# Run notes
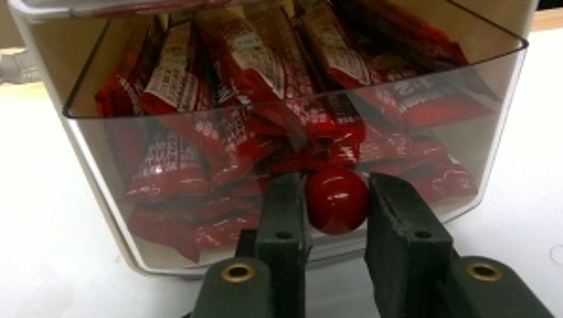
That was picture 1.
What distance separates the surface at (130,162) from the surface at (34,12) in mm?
approx. 44 millimeters
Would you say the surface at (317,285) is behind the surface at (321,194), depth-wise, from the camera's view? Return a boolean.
true
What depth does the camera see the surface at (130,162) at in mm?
approx. 112 millimeters
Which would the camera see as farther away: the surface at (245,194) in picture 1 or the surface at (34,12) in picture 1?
the surface at (245,194) in picture 1
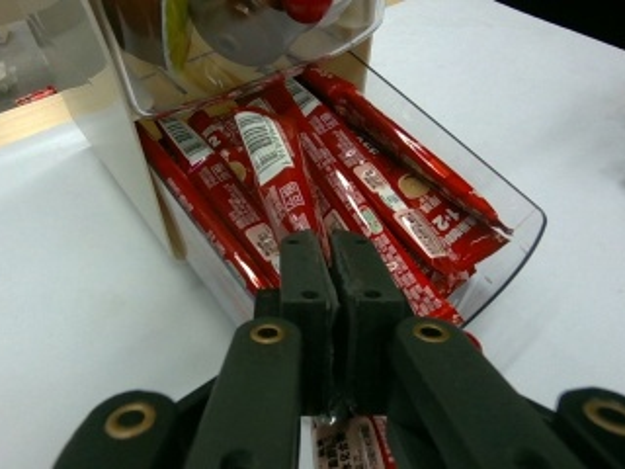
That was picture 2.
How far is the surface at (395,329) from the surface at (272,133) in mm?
approx. 107 millimeters
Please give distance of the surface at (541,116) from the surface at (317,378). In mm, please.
approx. 332 millimeters
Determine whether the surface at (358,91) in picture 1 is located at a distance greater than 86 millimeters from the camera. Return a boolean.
true
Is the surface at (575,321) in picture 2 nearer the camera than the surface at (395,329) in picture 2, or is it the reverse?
the surface at (395,329) in picture 2
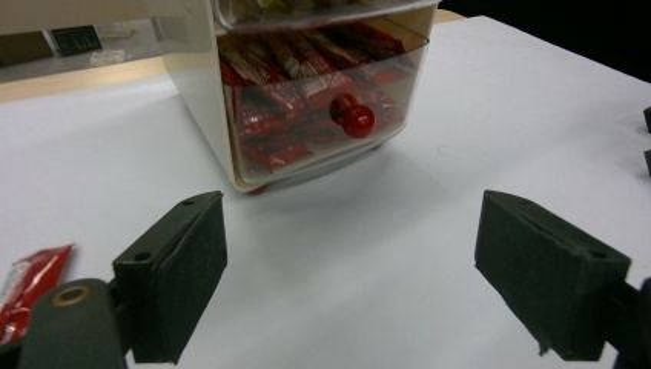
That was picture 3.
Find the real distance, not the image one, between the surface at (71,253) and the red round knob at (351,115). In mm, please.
approx. 161 millimeters
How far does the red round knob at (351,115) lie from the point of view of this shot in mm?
approx. 170 millimeters
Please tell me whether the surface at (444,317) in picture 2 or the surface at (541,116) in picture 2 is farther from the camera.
the surface at (541,116) in picture 2
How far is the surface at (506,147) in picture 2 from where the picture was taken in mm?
approx. 309 millimeters
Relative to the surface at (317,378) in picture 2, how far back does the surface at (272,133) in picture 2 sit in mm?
approx. 82 millimeters
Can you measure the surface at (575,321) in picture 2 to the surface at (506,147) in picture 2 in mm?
approx. 139 millimeters
